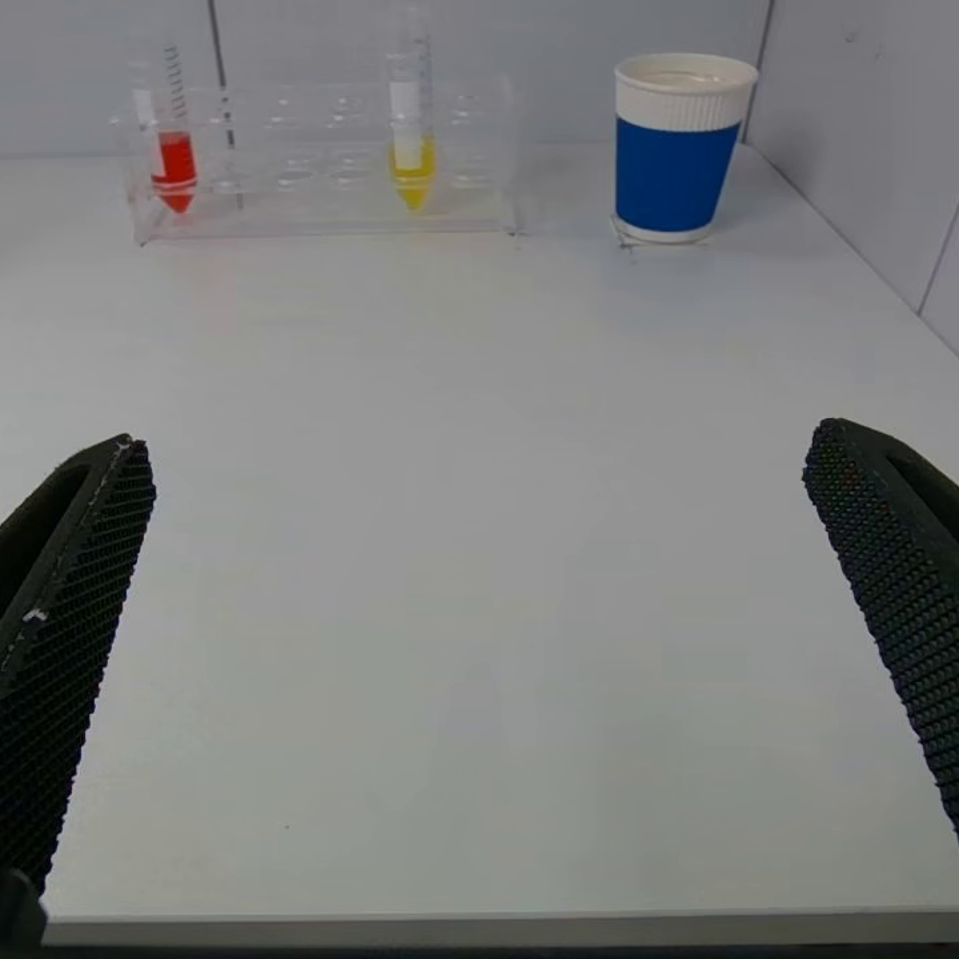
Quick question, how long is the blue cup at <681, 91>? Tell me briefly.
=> From one end to the other, the blue cup at <681, 91> is roughly 110 mm.
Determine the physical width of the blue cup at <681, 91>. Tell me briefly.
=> The blue cup at <681, 91> is approximately 64 mm in width.
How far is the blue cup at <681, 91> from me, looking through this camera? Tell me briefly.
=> The blue cup at <681, 91> lies at roughly 454 mm from the camera.
